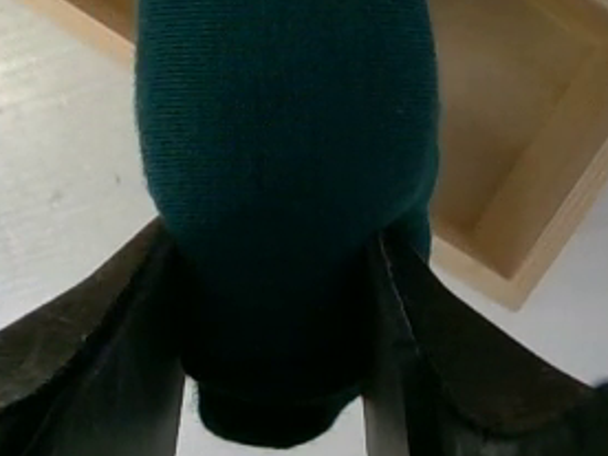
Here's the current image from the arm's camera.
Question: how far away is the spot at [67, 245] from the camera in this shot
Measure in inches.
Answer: 10.9 in.

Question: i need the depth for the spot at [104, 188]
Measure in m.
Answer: 0.272 m.

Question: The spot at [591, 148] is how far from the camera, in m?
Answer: 0.224 m.

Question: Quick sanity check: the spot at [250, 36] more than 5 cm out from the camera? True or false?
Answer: True.

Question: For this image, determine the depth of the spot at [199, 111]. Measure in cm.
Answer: 12.0 cm.

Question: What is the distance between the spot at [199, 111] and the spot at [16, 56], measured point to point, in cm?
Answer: 16.3 cm.

